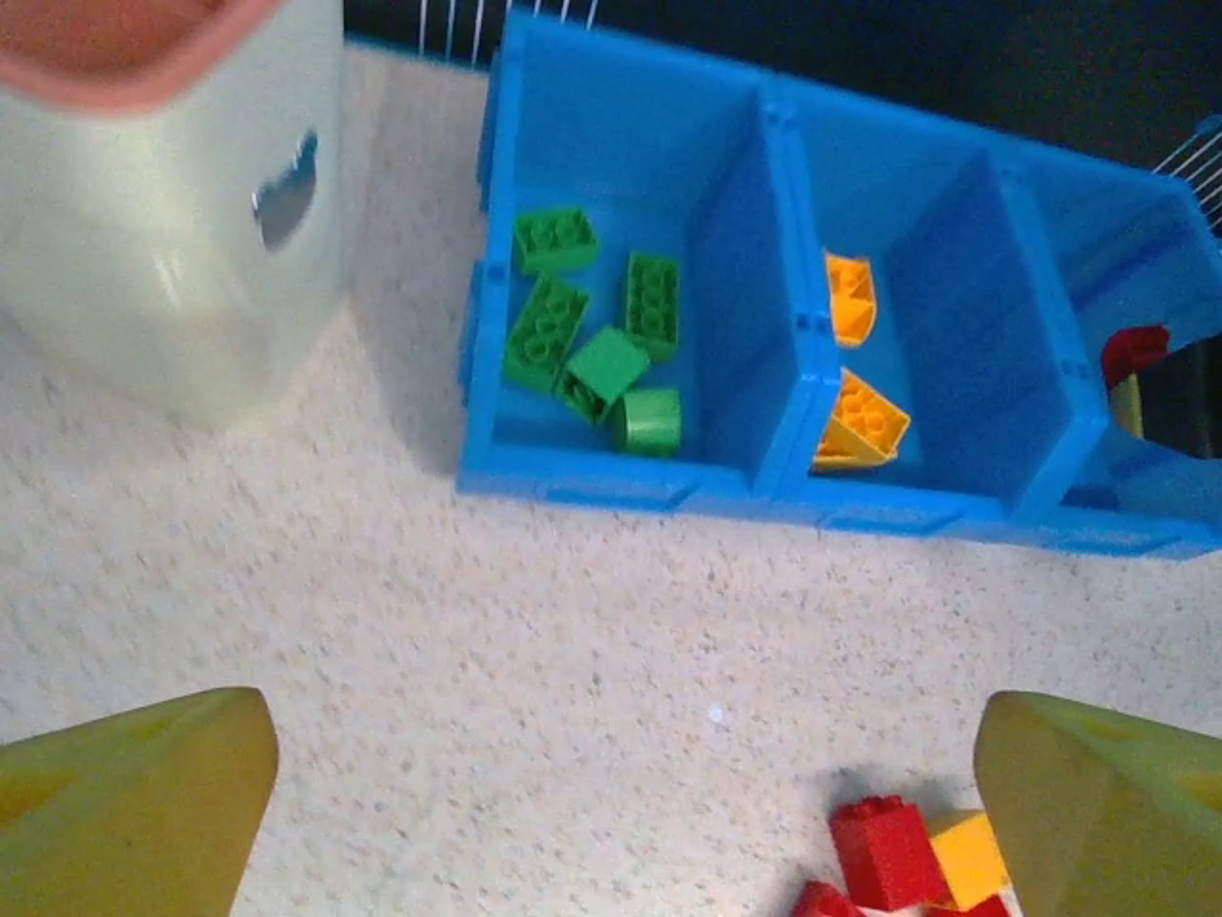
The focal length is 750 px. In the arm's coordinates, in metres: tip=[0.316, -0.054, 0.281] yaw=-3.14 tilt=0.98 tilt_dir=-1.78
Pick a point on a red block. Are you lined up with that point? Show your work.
Red block: pixel (883, 851)
Spot straight below the gripper: (442, 808)
Gap right in the image ≈ 0.195 m
Gap up in the image ≈ -0.015 m
Image right, in the arm's axes = (cos(yaw), sin(yaw)) = (cos(-3.14), sin(-3.14)) = (-1.000, -0.002)
Image up, in the arm's axes = (-sin(yaw), cos(yaw)) = (0.002, -1.000)
Move = gap right × image right + gap up × image up = 0.195 × (-1.000, -0.002) + (-0.015) × (0.002, -1.000) = (-0.195, 0.015) m
Goal = tip + move = (0.316, -0.054) + (-0.195, 0.015) = (0.121, -0.039) m
Length of the move = √((-0.195)² + 0.015²) = 0.196 m
Lined up (within 0.02 m)? 0.196 ≥ 0.02, so no
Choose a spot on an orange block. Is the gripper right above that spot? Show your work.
Orange block: pixel (965, 856)
Spot straight below the gripper: (442, 808)
Gap right in the image ≈ 0.239 m
Gap up in the image ≈ -0.017 m
Image right, in the arm's axes = (cos(yaw), sin(yaw)) = (cos(-3.14), sin(-3.14)) = (-1.000, -0.002)
Image up, in the arm's axes = (-sin(yaw), cos(yaw)) = (0.002, -1.000)
Move = gap right × image right + gap up × image up = 0.239 × (-1.000, -0.002) + (-0.017) × (0.002, -1.000) = (-0.239, 0.017) m
Goal = tip + move = (0.316, -0.054) + (-0.239, 0.017) = (0.077, -0.037) m
Length of the move = √((-0.239)² + 0.017²) = 0.240 m
Lined up (within 0.02 m)? 0.240 ≥ 0.02, so no
